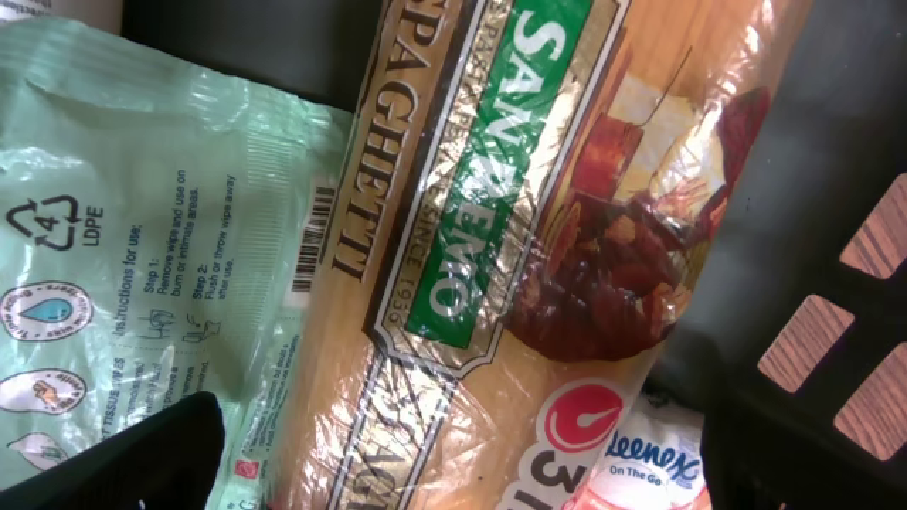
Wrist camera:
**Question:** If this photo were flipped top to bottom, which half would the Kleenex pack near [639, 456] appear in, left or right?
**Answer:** right

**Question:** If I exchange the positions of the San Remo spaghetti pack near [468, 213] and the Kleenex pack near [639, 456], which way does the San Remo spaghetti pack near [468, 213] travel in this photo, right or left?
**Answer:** right

